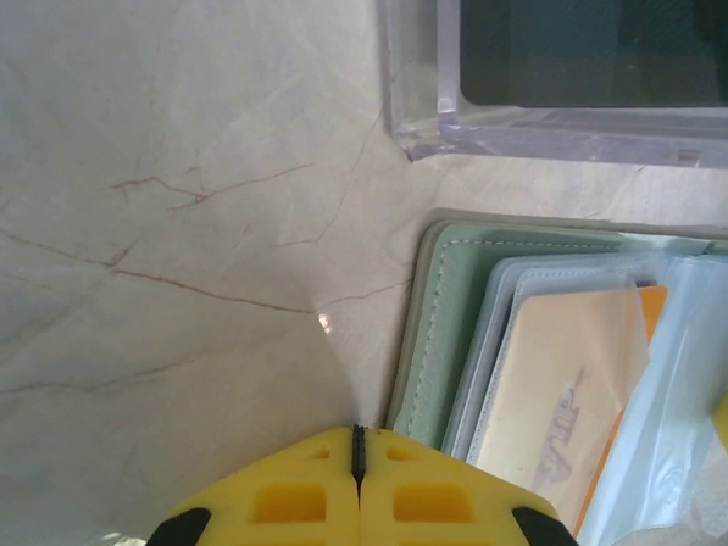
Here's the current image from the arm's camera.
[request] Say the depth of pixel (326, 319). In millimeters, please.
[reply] 81
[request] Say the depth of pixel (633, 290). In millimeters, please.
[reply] 106
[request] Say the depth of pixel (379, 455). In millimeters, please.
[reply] 77
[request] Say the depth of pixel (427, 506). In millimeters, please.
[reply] 71
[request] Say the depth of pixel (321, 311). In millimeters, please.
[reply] 80
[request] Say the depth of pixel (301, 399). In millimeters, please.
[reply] 84
